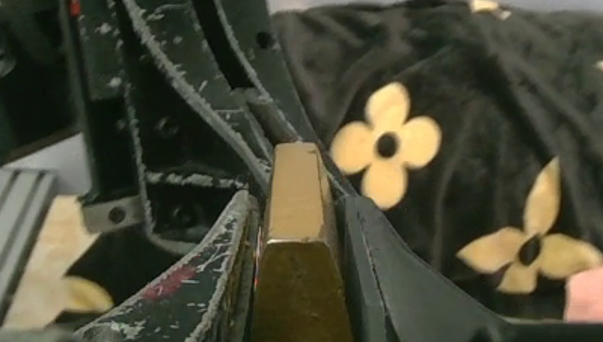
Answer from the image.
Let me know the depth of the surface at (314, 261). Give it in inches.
3.7
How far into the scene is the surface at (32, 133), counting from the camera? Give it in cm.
30.8
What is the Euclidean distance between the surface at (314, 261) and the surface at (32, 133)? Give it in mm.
250
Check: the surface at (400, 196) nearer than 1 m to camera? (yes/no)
yes
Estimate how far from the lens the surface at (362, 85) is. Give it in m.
0.617
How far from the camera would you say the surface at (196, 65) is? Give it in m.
0.192
